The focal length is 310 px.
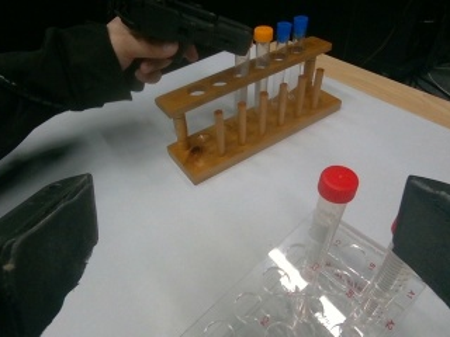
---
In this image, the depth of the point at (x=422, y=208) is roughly 8 cm.
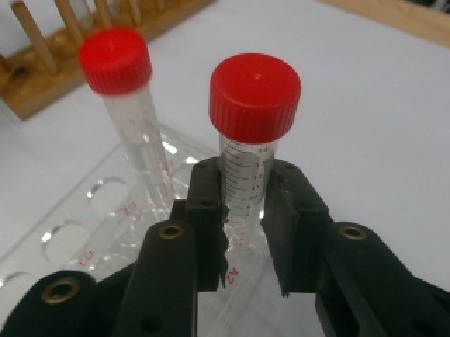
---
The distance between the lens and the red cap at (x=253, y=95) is 6 cm.
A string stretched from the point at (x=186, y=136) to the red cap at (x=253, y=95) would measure 18 cm.
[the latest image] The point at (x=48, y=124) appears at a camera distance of 24 cm.
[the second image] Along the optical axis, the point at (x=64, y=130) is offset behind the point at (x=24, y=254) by 5 cm.
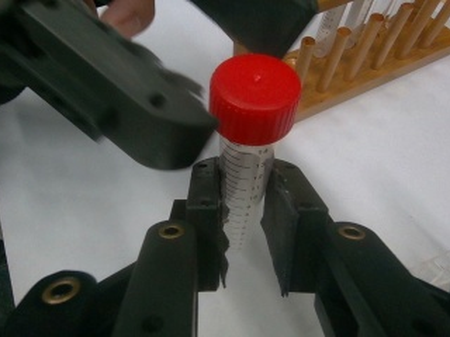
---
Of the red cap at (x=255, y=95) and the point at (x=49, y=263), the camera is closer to the red cap at (x=255, y=95).
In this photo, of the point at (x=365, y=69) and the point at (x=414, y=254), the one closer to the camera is the point at (x=414, y=254).
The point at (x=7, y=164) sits 24 cm from the camera.
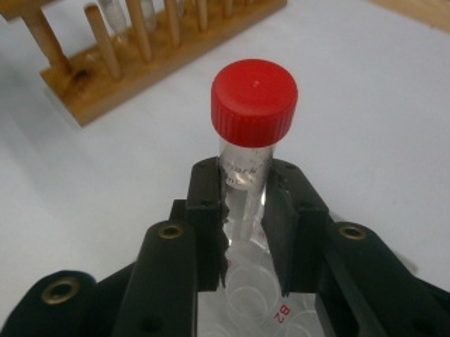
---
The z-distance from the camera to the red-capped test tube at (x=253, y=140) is 6 cm.
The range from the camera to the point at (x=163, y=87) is 26 cm.
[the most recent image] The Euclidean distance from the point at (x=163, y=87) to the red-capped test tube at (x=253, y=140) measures 22 cm.
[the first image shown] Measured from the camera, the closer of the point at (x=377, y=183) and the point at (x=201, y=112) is the point at (x=377, y=183).
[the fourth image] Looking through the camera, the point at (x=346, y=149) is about 22 cm away.
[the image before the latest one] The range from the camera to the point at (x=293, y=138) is 26 cm.
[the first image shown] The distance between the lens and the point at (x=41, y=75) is 29 cm.
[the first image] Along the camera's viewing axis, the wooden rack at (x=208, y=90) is 33 cm out.
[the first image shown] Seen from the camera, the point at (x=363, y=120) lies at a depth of 42 cm.
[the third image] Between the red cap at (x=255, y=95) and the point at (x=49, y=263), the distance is 21 cm.
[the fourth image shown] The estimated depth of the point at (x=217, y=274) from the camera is 8 cm.
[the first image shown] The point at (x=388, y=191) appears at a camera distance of 33 cm.
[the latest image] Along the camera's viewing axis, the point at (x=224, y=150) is 7 cm out.
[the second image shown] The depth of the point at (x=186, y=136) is 23 cm.
